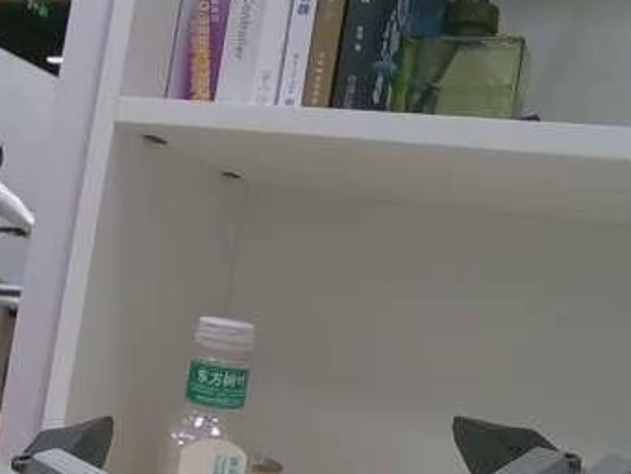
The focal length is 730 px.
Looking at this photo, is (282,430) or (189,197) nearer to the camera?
(189,197)

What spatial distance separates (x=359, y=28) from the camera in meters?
0.51

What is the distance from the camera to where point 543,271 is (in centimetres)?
63.5

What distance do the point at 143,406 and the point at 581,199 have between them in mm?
371

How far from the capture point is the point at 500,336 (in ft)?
2.10

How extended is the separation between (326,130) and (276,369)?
12.27 inches

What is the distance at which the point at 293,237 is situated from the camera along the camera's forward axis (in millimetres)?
704

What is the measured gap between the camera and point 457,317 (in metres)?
0.65

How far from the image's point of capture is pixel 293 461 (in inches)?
26.72

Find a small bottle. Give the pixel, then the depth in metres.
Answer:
(213, 411), 0.475 metres

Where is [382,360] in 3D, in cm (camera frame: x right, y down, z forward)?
(5.8, 11.1, 66.6)

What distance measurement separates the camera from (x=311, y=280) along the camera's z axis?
2.276 ft

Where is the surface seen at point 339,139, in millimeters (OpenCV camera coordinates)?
(13, -60, 456)

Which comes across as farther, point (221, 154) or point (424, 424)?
point (424, 424)

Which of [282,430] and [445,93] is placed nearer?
[445,93]

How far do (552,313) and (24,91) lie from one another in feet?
15.37

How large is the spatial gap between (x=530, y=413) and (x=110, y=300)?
0.36 m

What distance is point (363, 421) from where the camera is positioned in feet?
2.18
